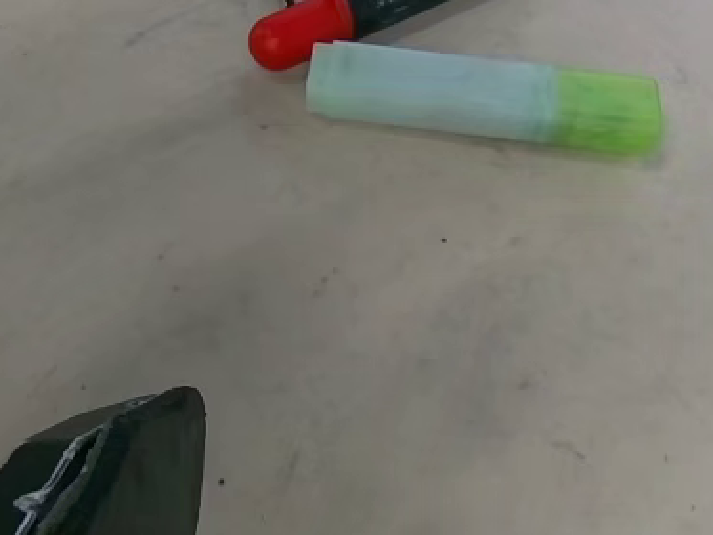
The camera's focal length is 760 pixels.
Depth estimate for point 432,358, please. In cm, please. 18.6
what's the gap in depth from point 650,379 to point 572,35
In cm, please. 6.3
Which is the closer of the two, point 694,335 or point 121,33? point 694,335
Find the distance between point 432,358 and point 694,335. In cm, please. 7.1
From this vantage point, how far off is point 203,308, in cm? 18.9
